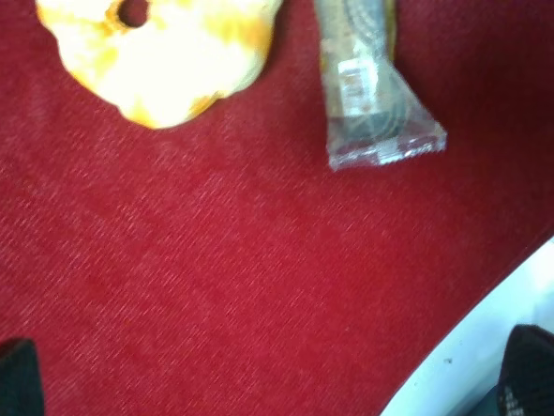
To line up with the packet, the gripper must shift right.
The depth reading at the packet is 26.6 cm.
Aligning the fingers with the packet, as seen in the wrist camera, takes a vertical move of 1.5 cm up.
